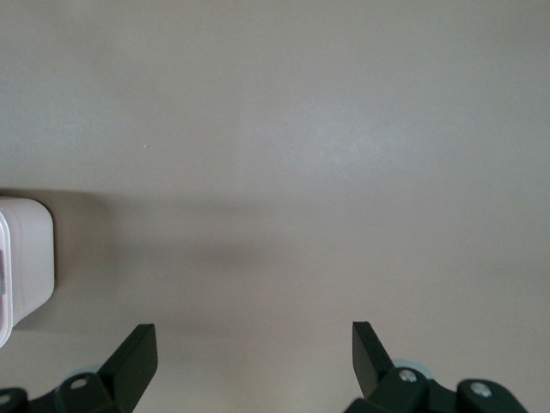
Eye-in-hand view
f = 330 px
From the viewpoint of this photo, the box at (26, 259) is 49.6 cm away.
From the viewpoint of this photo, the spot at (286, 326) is 60.6 cm away.
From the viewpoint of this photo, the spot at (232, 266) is 59.3 cm away.
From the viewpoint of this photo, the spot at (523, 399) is 61.7 cm away.
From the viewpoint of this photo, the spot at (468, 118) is 55.4 cm away.
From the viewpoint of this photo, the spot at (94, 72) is 55.3 cm away.
